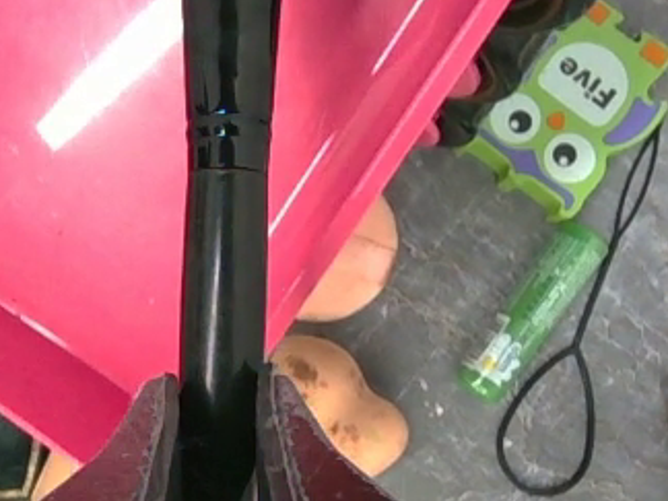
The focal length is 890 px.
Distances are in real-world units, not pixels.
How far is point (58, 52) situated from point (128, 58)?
0.060ft

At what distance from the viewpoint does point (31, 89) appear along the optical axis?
218 mm

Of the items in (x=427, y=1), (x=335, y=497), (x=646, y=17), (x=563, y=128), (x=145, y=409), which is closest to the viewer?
(x=335, y=497)

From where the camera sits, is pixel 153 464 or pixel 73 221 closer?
pixel 153 464

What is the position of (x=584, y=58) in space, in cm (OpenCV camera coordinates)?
(8.5, -6.6, 32.3)

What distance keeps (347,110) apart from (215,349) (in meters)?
0.085

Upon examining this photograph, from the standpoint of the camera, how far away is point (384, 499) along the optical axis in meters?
0.093

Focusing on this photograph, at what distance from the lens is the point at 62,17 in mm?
215

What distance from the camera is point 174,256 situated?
21.6 cm

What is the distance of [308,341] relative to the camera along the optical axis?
1.007ft

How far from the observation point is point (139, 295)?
218mm

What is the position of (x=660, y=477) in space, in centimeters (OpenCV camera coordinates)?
(11.5, 8.1, 32.8)

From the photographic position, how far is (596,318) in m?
0.333

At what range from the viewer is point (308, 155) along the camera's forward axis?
21.1 cm

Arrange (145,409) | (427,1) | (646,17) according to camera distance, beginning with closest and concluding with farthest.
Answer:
(145,409)
(427,1)
(646,17)

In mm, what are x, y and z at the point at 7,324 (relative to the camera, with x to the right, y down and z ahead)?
(-83, 19, 216)

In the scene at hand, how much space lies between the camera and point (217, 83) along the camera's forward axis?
0.149 meters

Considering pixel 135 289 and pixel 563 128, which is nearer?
pixel 135 289

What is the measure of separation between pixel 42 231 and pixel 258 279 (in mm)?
96

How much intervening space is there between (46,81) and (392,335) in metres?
0.162

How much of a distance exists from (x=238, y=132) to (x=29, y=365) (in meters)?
0.093

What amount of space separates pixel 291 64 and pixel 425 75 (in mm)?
39
